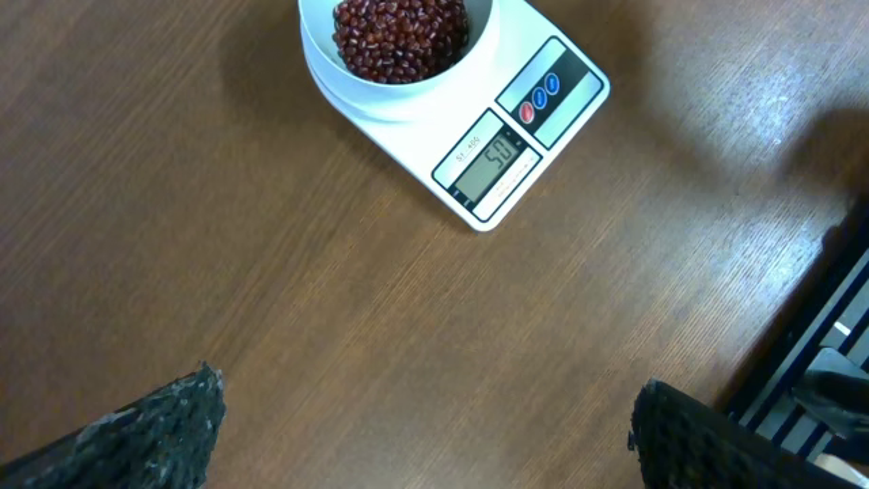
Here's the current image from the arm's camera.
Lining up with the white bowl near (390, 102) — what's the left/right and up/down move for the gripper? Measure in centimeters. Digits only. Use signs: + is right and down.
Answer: (-3.2, -2.6)
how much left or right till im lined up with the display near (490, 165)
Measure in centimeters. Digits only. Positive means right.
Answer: 4.1
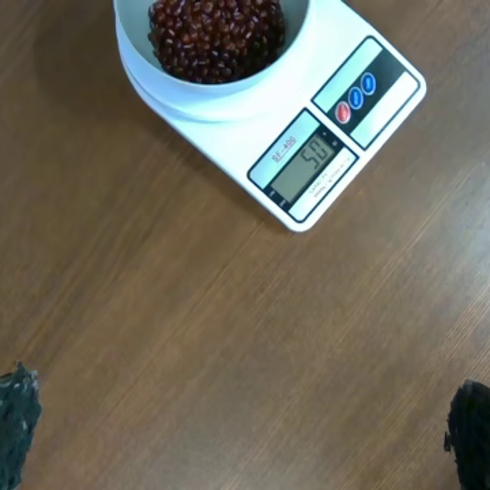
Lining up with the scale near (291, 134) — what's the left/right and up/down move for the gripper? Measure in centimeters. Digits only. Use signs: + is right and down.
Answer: (3.0, -0.2)
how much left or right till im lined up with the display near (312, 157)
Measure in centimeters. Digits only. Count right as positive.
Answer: 4.5
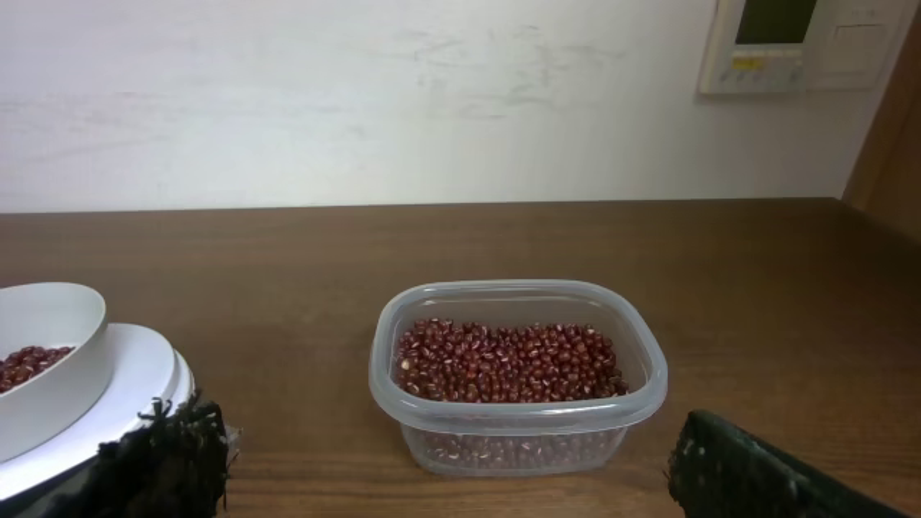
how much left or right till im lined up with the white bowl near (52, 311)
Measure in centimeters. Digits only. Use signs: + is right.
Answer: -26.5
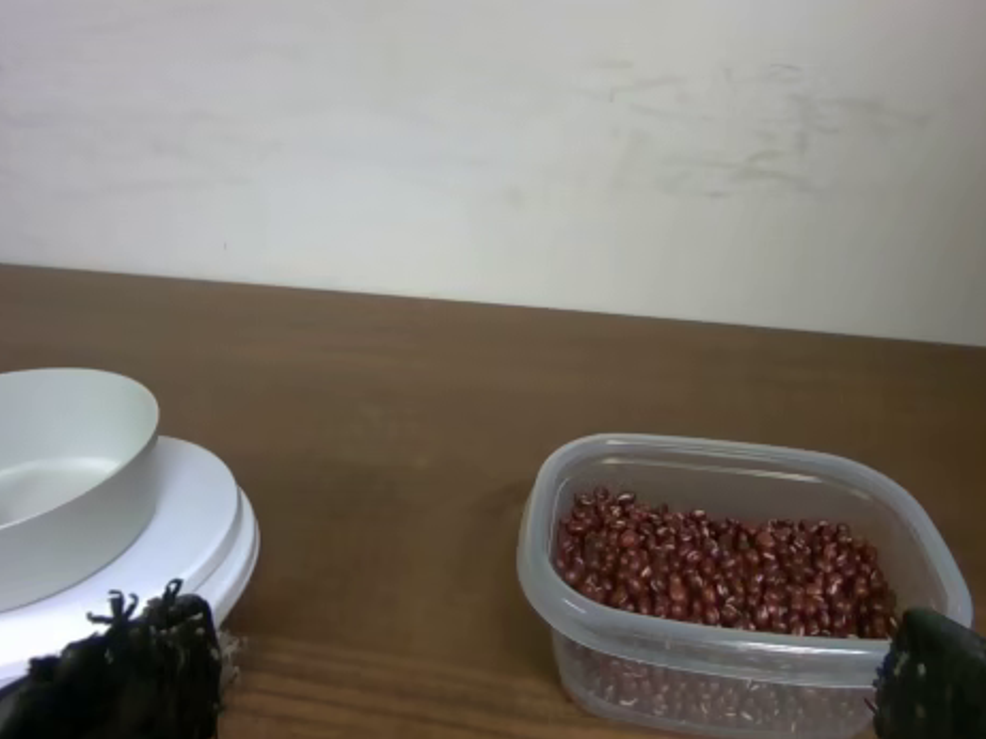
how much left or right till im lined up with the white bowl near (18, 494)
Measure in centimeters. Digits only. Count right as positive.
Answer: -24.2
